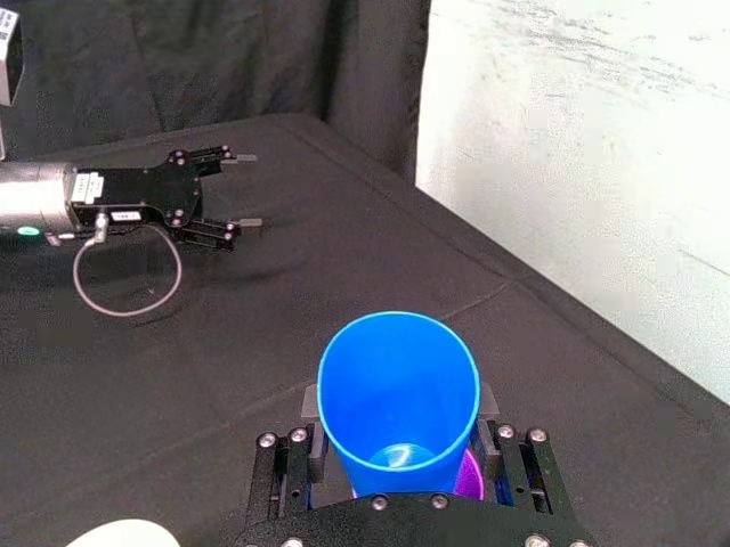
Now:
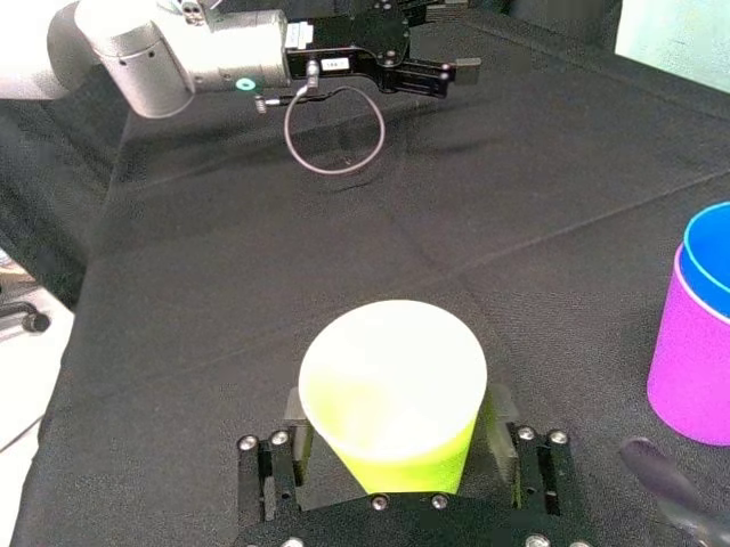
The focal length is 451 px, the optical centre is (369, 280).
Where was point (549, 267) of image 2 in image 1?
hidden
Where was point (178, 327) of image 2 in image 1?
out of view
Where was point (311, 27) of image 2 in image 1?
[102, 179]
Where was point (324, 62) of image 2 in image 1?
[114, 214]
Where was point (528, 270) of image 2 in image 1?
[299, 416]
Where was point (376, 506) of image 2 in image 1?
on the gripper
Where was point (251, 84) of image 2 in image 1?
[35, 231]
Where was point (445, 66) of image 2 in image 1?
[229, 226]
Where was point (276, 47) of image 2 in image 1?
[60, 201]
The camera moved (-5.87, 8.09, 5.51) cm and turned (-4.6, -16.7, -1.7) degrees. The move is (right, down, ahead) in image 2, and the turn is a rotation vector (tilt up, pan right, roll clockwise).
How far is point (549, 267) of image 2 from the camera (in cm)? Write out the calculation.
In image 1: hidden, so can't triangulate
Depth ≈ 29.2 cm
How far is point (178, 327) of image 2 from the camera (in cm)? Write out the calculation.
In image 1: out of view, so can't triangulate
Depth ≈ 30.2 cm
